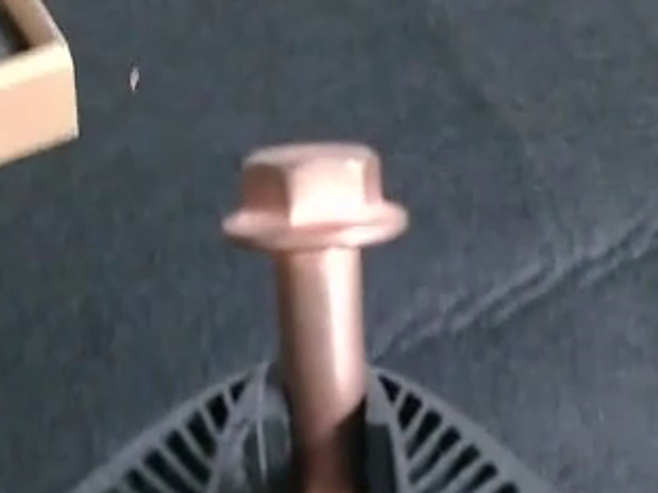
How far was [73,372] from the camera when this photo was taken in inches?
11.55

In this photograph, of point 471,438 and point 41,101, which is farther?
point 41,101

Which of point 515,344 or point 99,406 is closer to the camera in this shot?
point 99,406

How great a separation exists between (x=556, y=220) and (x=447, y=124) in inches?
2.15

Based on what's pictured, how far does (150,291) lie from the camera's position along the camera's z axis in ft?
1.015

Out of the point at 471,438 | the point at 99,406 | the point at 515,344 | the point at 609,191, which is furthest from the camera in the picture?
the point at 609,191

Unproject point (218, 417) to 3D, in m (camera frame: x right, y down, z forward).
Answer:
(-0.013, 0.021, 0.118)

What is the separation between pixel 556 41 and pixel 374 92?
0.279 ft

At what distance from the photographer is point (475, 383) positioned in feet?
1.022

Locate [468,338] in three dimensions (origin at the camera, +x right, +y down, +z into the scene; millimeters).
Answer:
(47, 31, 319)

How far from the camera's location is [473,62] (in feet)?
1.241

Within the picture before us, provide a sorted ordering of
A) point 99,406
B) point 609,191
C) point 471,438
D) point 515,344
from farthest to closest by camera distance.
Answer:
point 609,191 > point 515,344 > point 99,406 > point 471,438

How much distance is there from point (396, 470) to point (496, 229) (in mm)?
246

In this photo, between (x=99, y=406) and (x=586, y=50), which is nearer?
(x=99, y=406)

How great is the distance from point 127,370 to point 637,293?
177 mm

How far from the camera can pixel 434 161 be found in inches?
13.86

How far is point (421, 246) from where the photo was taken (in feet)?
1.094

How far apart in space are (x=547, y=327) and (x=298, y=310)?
0.748 ft

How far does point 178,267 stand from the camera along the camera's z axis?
315 mm

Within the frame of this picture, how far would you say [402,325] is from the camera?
31.7 cm

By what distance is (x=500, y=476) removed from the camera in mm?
100

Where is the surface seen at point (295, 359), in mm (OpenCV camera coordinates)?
(-4, 14, 116)

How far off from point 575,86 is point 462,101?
5.0cm
